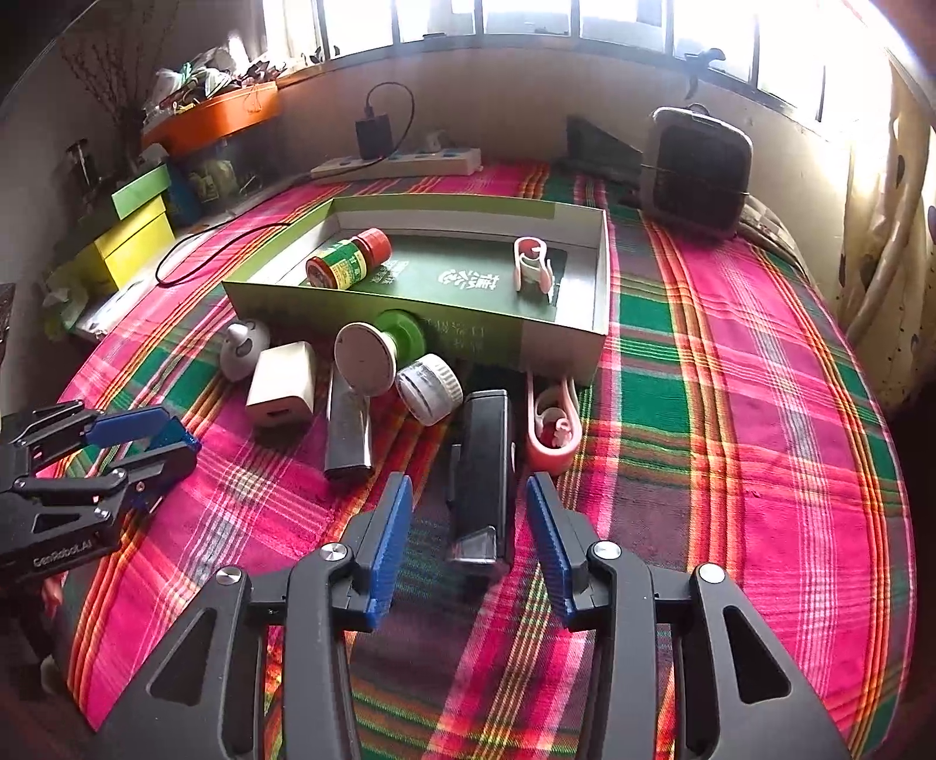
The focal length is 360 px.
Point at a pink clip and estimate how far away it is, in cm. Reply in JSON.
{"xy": [557, 404], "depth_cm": 15.7}
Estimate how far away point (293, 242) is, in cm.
25.8
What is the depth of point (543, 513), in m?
0.09
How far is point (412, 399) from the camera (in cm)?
14.9
